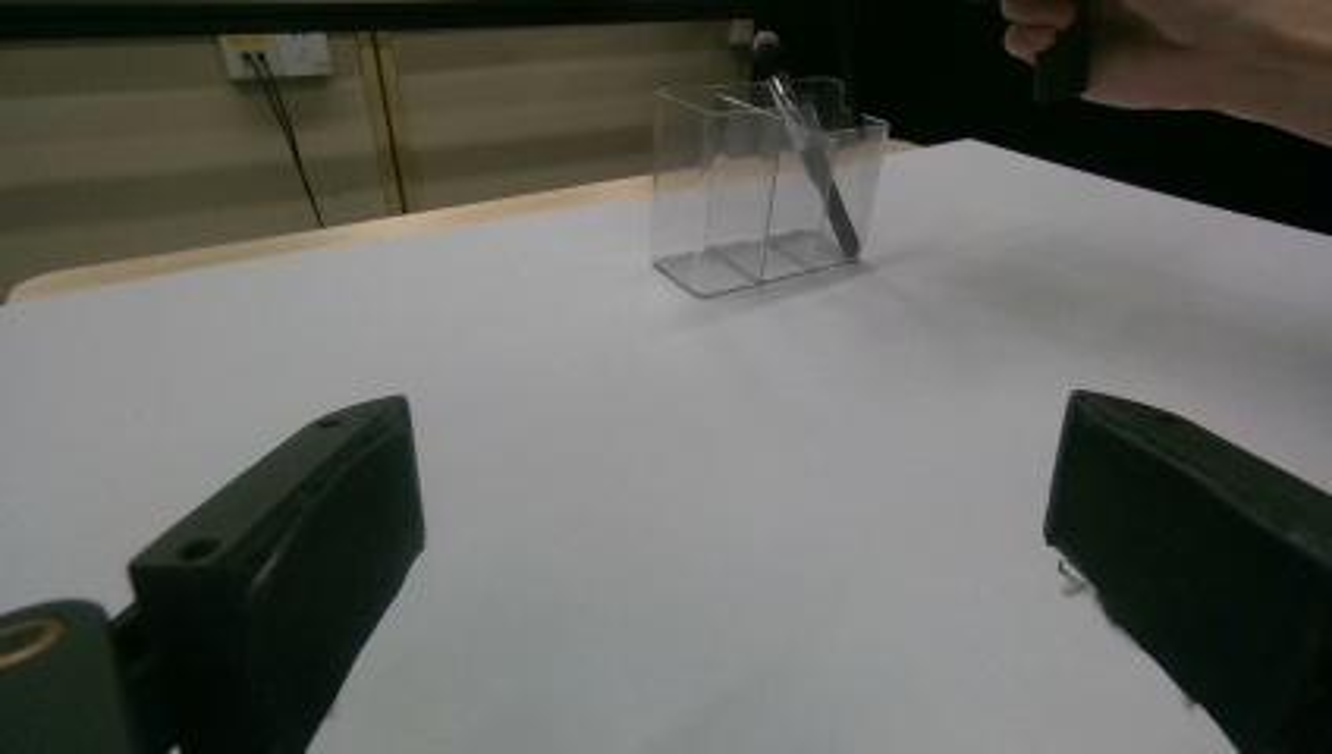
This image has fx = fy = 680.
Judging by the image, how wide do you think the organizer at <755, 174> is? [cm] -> 13.0cm.
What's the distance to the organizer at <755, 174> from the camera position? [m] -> 0.354m.
